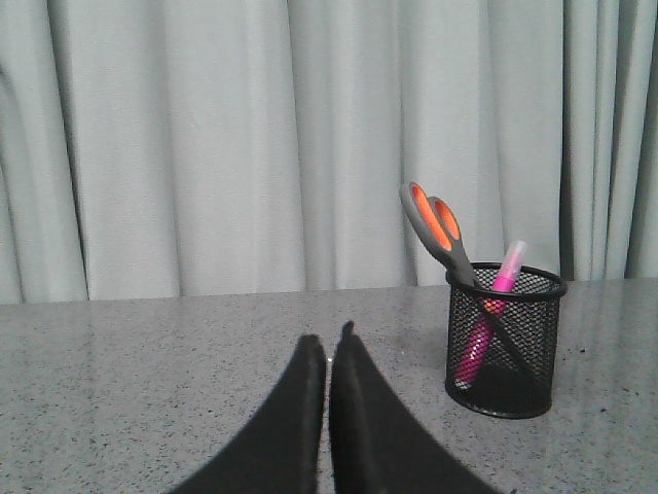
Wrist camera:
**Question:** How far away does point (261, 337) sit from the point where this was shot?
**Answer:** 0.519 metres.

**Question:** I need to know: is point (303, 474) nearer the camera than point (192, 259) is? True or false?
**Answer:** True.

**Question:** How much distance lies between point (192, 259) and point (303, 474), point to point?
**Answer:** 0.619 metres.

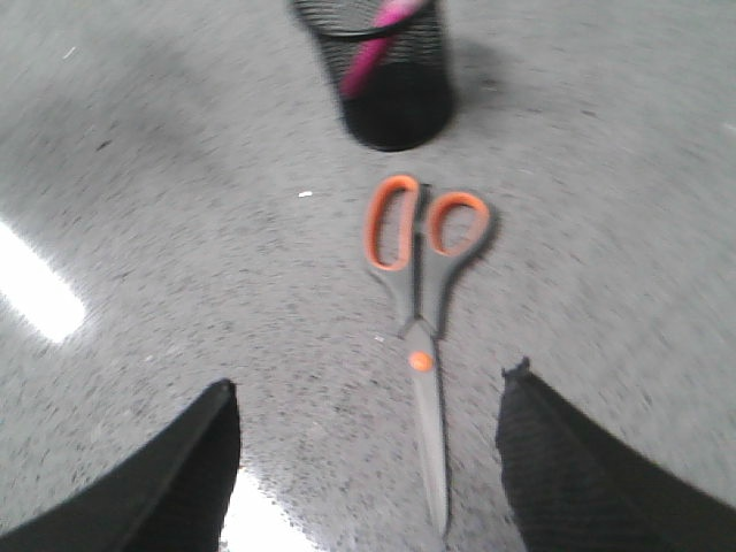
**Question:** How far away does point (631, 47) sit from the point where this was shot?
**Answer:** 0.391 metres.

**Question:** I need to know: is point (422, 528) nearer the camera than point (623, 74) is? True or false?
**Answer:** True.

**Question:** How much distance lies between point (631, 47) and point (422, 528), point to point?
**Answer:** 0.338 metres.

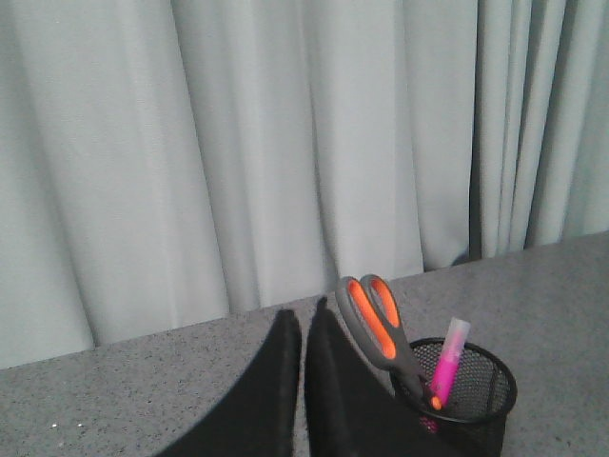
**Question:** How far away does point (189, 322) sit from the point where this was shot?
**Answer:** 0.581 metres.

**Question:** I need to know: is point (88, 272) nearer the camera than point (385, 309) is? True or false?
**Answer:** False.

**Question:** How much distance lies between point (422, 400) and point (312, 81), point to point?
**Answer:** 0.371 metres.

